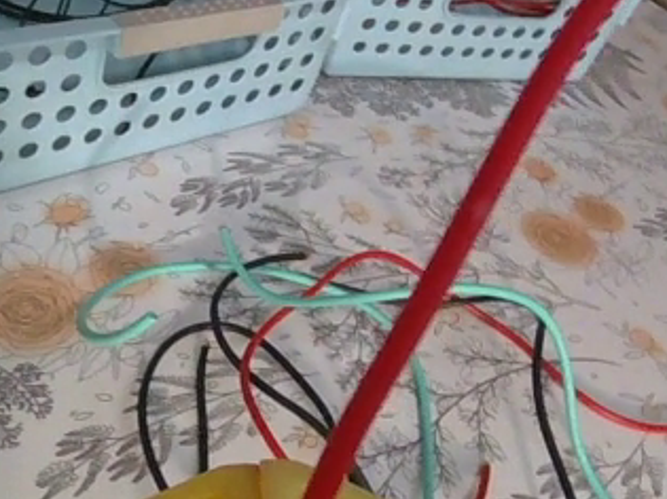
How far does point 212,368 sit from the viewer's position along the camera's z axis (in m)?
0.302

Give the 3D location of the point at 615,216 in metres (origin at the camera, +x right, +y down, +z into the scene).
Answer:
(0.149, -0.018, 0.457)

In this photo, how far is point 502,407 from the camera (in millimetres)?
333

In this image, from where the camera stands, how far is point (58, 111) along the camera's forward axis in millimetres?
313

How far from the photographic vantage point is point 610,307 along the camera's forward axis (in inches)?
15.67

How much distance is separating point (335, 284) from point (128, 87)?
0.388 ft

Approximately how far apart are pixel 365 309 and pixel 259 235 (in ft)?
0.192

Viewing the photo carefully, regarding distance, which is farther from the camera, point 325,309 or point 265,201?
point 265,201

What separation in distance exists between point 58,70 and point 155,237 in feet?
0.266

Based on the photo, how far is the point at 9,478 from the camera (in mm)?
248

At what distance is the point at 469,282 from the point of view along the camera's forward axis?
0.363 m

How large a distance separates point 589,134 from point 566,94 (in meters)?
0.042

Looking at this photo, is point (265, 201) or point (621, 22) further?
point (621, 22)

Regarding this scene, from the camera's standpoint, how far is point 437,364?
339 millimetres

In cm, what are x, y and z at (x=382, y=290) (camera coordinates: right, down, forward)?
(2.0, 1.7, 35.9)

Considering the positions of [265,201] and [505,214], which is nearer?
[265,201]

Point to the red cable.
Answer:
(507, 149)

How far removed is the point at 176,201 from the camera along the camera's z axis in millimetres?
360
